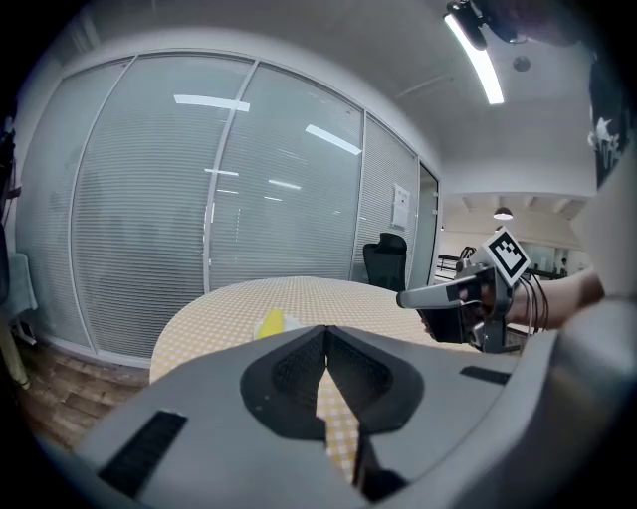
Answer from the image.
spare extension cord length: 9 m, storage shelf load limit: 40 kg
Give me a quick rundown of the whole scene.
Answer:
A gripper with black fingertips points at a round table in a room with glass partition walls and closed blinds. A second handheld device with a square black-and-white marker is held by someone on the right. There's a yellow item on the table and a wooden-looking floor at the lower left.
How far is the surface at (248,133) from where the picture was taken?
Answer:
74.4 cm
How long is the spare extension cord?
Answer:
9 m
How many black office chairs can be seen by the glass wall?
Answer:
Just one
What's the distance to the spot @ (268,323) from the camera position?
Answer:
33.4 cm
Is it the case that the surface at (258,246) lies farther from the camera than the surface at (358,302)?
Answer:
yes
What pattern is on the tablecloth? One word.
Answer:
Checkered
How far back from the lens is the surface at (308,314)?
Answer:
48.2 cm
